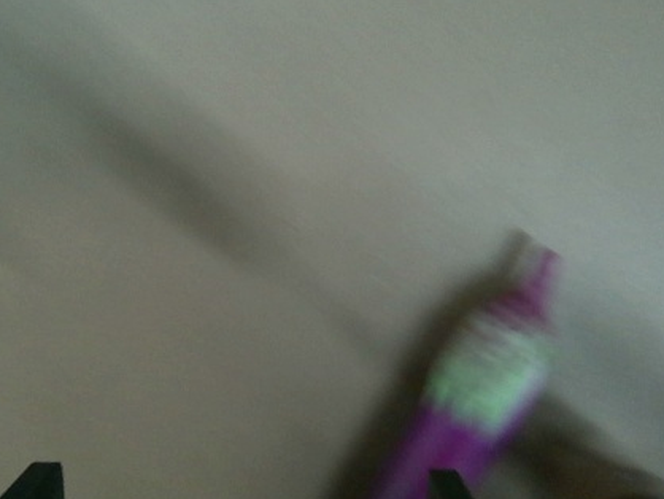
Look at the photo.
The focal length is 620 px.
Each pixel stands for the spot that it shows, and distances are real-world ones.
The direct distance between pixel (16, 135) and pixel (131, 355) works out to 10.4 cm.
The segment joining pixel (588, 56) and pixel (529, 282) has a length of 9.2 cm.
Measured point to point, pixel (415, 496) and pixel (528, 137) are 15.6 cm apart.
Pixel (588, 56) has a depth from the camera of 24.7 cm.
Pixel (16, 135) lies at roughly 23.8 cm from the camera.
The image puts pixel (131, 355) at a depth of 26.7 cm.
The distance from the camera to pixel (528, 137) is 25.4 cm.
